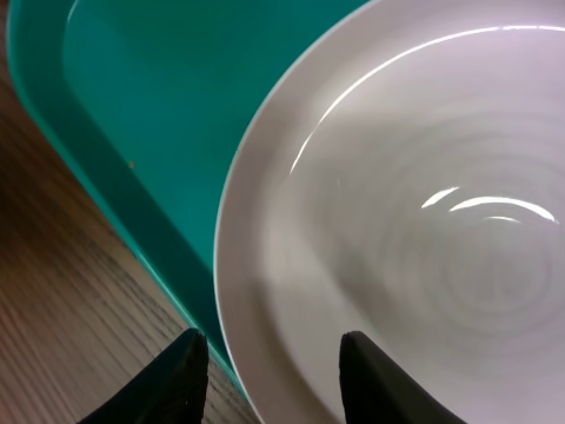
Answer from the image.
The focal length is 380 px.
### Verify: the point at (57,173) has smaller depth from the camera than the point at (371,234). (yes/no)
no

### Work out how far the point at (283,217) is from the point at (57,173). Give it in centimetres. Just the number.
11.2

### For this image, determine the depth of the point at (343,309). Give it in centimetres. Just the number.
14.4

### Depth reading at the point at (45,329)? Give it in centimetres. Just the number.
17.9

### How far into the scene is the point at (143,101), counting from the camera? Give it in centimetres. Just the number.
16.0

